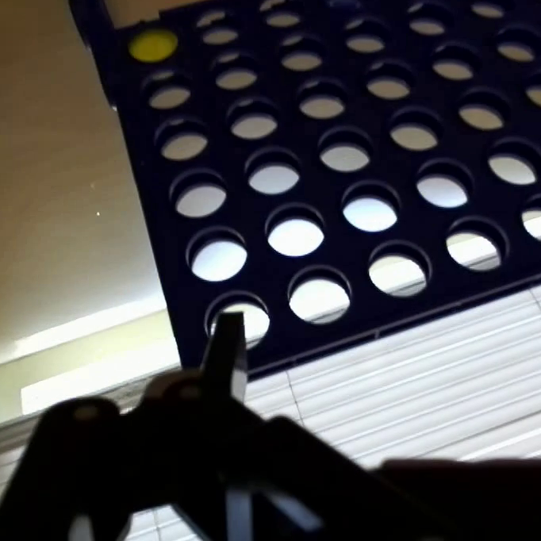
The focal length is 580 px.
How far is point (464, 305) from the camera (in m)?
0.237
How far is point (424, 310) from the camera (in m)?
0.230
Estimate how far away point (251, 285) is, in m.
0.239
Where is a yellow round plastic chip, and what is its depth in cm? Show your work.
Location: (154, 45)
Endpoints: (128, 46), (177, 46)
Apparent size = 177 - 128 = 49 px
Real size ~ 2.6 cm
Distance from the camera = focal length * real size / apparent size = 580 * 2.6 / 49 = 30.8 cm
